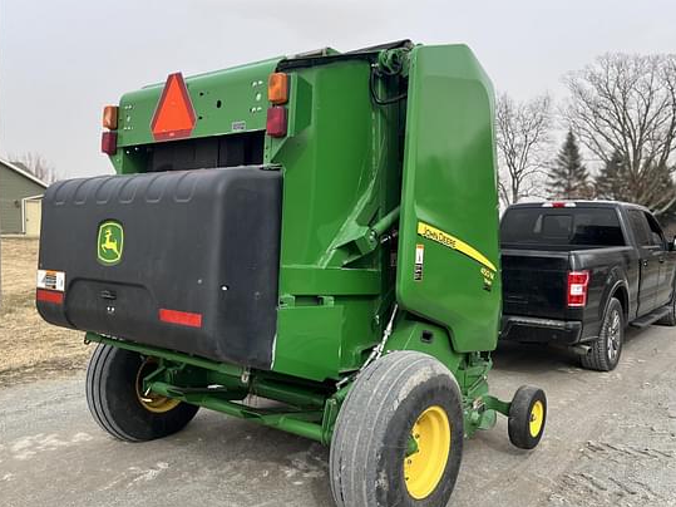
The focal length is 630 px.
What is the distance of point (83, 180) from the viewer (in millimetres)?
3352

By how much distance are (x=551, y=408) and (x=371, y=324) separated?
2.64 metres

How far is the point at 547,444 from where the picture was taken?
14.4 feet

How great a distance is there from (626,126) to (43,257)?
4159cm

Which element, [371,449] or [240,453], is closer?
[371,449]

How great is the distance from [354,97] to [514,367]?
14.9 ft

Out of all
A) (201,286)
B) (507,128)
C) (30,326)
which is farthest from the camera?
(507,128)

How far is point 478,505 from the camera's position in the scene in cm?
342

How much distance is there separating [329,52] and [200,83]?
725 millimetres

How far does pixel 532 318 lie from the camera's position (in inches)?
251

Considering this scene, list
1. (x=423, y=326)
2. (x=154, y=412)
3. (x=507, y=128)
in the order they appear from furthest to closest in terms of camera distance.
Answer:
1. (x=507, y=128)
2. (x=154, y=412)
3. (x=423, y=326)

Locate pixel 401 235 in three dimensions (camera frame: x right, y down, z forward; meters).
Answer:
(0.33, -0.09, 3.24)

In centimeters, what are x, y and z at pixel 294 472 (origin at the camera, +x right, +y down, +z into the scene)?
(-27, 134, 383)

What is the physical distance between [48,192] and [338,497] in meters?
2.20

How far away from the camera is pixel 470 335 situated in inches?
152

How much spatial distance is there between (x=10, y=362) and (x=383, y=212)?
5.01 meters

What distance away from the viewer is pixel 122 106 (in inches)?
148

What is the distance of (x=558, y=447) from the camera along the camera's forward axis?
172 inches

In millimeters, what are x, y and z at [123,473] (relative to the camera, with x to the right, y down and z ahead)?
(-1296, 1330, 3803)

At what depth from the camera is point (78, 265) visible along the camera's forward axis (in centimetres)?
323

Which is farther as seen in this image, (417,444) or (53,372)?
(53,372)

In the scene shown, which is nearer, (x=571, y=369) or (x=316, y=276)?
(x=316, y=276)

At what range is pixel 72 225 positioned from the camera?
3278mm
